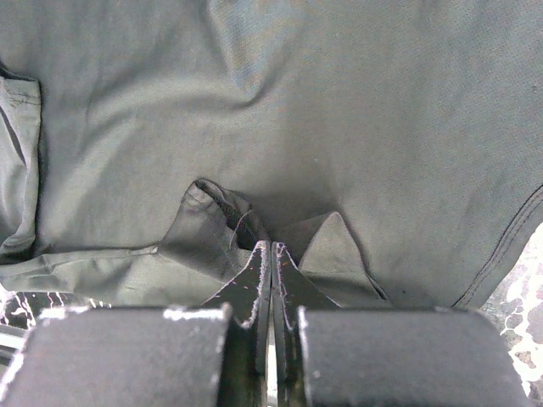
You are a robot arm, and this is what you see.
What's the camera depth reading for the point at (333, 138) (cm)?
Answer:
~21.7 centimeters
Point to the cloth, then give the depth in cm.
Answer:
(339, 111), 21.1 centimeters
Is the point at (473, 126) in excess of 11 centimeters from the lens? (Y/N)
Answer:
Y
